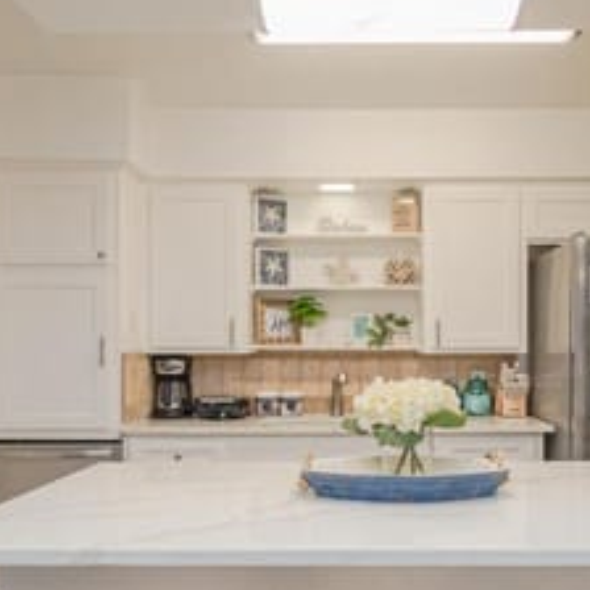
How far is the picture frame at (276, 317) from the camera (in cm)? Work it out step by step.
Edges: (276, 297), (276, 345)
True span ≈ 26.0 cm
Span in pixels = 345 - 297 = 48 px
Focal length ≈ 840 px
Distance from the camera = focal length · true span / span in pixels = 840 · 26.0 / 48 = 455.0 cm
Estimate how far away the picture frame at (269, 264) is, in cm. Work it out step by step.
Edges: (271, 247), (271, 287)
True span ≈ 21.1 cm
Span in pixels = 287 - 247 = 40 px
Distance from the camera = focal length · true span / span in pixels = 840 · 21.1 / 40 = 443.1 cm
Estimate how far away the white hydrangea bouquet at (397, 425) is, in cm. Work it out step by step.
Edges: (459, 396), (392, 469)
True span ≈ 24.3 cm
Span in pixels = √((459 - 392)² + (469 - 396)²) = 99 px
Distance from the camera = focal length · true span / span in pixels = 840 · 24.3 / 99 = 206.2 cm
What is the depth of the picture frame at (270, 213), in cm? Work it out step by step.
Edges: (270, 193), (270, 234)
True span ≈ 22.5 cm
Span in pixels = 234 - 193 = 41 px
Distance from the camera = focal length · true span / span in pixels = 840 · 22.5 / 41 = 461.0 cm
